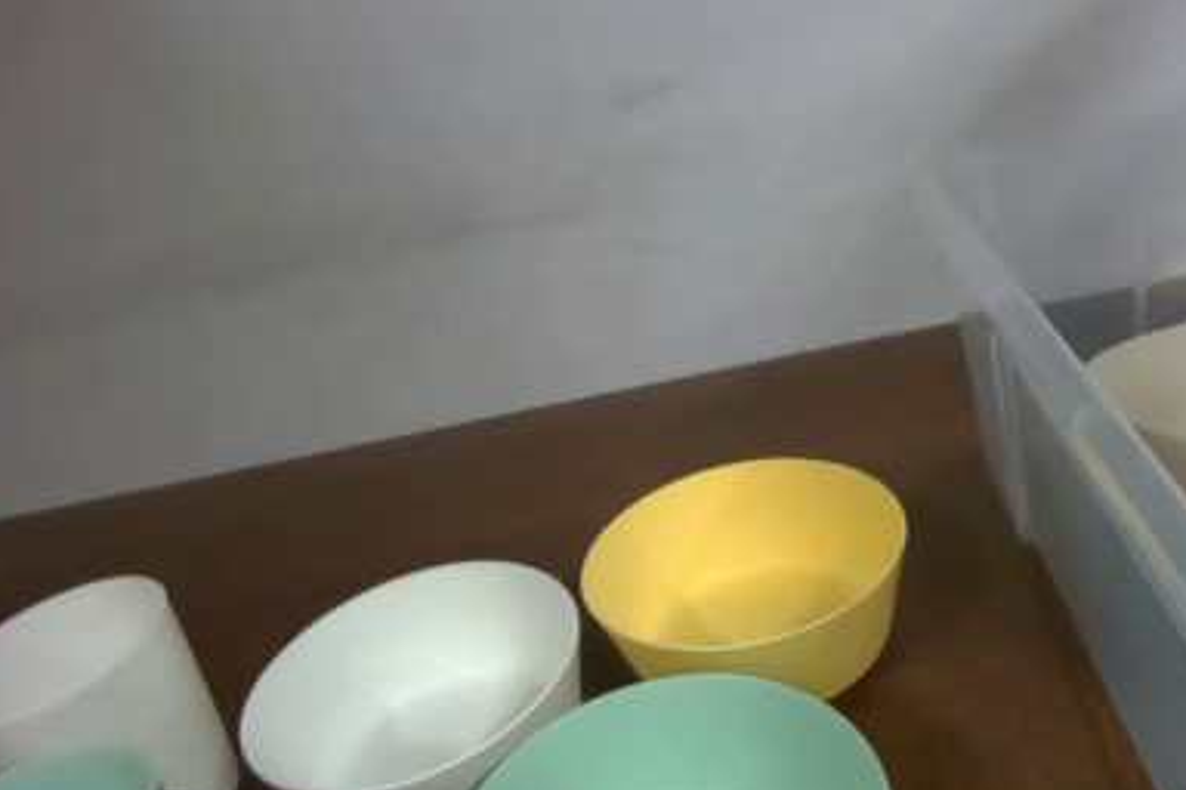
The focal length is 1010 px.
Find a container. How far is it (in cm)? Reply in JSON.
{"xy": [745, 569], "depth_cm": 42.6}
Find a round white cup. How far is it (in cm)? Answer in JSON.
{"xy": [421, 680], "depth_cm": 39.3}
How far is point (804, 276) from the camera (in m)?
0.602
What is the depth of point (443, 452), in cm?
61.7
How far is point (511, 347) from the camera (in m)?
0.624
